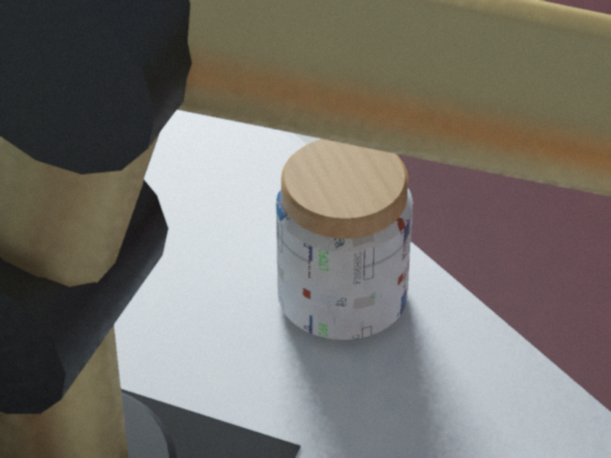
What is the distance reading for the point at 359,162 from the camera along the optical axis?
1032 mm

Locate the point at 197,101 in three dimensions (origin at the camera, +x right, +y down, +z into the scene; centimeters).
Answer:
(-4.0, -4.7, 71.9)

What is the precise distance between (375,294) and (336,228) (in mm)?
55

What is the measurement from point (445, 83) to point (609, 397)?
67.5 centimetres

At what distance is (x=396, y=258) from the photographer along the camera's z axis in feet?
3.395

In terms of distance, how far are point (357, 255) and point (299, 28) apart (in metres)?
0.326

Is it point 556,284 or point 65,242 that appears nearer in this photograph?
point 65,242

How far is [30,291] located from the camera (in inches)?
31.68

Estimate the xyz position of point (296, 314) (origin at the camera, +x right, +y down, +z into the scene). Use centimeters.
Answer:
(-0.5, 4.7, 106.3)

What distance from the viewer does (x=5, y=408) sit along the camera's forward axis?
85.7 cm

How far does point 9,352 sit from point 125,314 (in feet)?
0.847

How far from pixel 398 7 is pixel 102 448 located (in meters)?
0.307

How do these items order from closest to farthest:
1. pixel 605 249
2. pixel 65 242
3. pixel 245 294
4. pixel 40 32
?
1. pixel 40 32
2. pixel 65 242
3. pixel 245 294
4. pixel 605 249

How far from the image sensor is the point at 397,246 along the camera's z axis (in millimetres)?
1029

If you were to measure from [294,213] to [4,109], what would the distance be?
0.315 metres

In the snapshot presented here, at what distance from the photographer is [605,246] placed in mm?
1264

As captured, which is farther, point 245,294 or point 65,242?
point 245,294

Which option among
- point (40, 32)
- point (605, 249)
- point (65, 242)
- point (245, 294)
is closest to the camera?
point (40, 32)

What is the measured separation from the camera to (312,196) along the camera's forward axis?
1014 mm

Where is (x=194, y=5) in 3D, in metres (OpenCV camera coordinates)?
(-0.040, -0.081, 0.700)

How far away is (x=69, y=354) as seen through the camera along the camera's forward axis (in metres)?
0.819

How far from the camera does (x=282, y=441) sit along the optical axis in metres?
1.017
